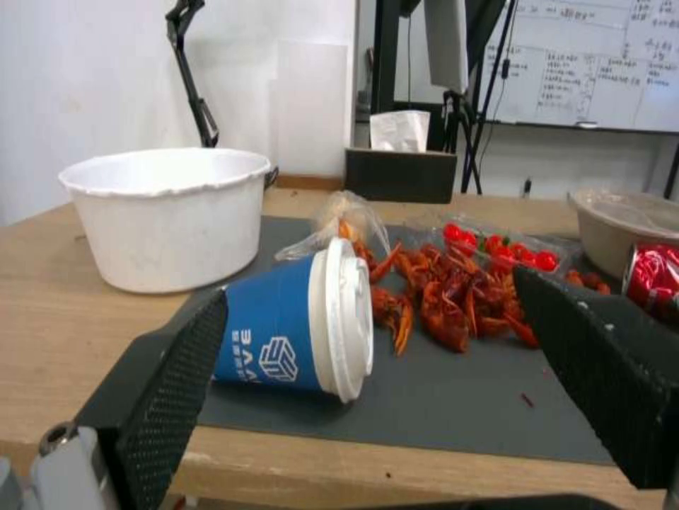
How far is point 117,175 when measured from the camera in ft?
1.472

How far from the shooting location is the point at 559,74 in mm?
2278

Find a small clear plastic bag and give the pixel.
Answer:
(334, 219)

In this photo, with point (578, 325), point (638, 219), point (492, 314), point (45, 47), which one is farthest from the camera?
point (45, 47)

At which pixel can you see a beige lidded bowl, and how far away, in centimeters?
[616,227], 40.7 centimeters

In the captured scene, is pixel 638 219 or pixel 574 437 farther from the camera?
pixel 638 219

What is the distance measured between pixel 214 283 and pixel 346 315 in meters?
0.227

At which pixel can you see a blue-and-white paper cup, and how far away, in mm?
(297, 331), 220 mm

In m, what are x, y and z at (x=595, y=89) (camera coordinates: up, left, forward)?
(0.853, -1.733, 2.300)

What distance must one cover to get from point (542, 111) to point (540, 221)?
6.909 feet

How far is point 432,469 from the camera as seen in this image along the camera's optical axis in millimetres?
211

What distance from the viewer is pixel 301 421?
9.32 inches

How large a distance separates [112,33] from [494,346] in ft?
2.904

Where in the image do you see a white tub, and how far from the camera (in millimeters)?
(163, 213), 329 millimeters

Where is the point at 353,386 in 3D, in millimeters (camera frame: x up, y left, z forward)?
(-64, -10, 230)

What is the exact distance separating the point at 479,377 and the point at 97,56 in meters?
0.912

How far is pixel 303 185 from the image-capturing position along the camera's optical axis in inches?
30.38

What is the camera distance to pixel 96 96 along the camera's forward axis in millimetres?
786

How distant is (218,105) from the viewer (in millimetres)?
787

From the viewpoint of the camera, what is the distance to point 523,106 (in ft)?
7.695

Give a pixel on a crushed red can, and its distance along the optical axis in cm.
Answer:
(654, 276), 36.1 cm

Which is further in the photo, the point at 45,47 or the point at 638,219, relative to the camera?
the point at 45,47
